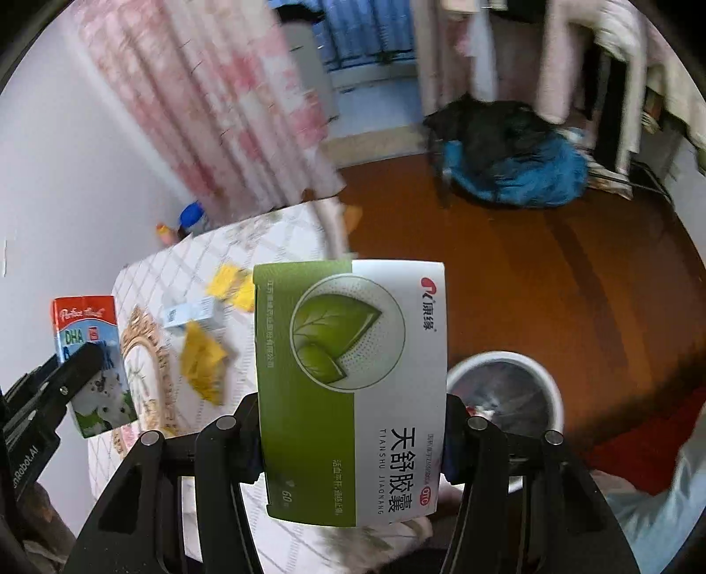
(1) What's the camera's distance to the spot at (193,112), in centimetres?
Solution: 59.4 cm
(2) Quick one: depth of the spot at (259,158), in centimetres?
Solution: 87.8 cm
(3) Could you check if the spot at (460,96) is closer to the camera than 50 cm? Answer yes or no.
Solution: No
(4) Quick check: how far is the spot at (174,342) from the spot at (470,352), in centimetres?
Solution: 69.4 cm
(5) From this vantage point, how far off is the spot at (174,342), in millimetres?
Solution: 365 mm
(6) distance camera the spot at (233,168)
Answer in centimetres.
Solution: 84.3 cm
